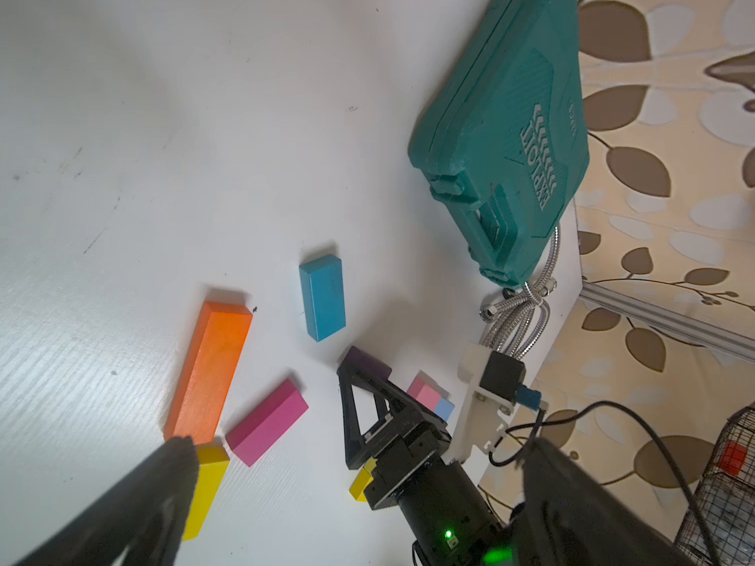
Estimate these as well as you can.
Operator: Before approaching the small yellow block at (212, 456), how far must I move horizontally and vertically to be lined up in centimeters? Round it.
Robot: left: 10 cm / down: 13 cm
Operator: Euclidean distance, fingertips → the light blue block at (322, 273) in centimeters? Round it.
Robot: 16 cm
Operator: State the distance between the gripper fingertips and the pink block at (252, 437). Answer in centimeters. Round it.
Robot: 19 cm
Operator: gripper to the long orange block at (222, 329): go left or go right?
Robot: left
Operator: Where along the depth axis is the small yellow block at (212, 456), counting from the camera in centimeters? Round it.
Robot: 24 cm
Operator: The long orange block at (222, 329) is how far from the camera in centimeters? Round it.
Robot: 21 cm
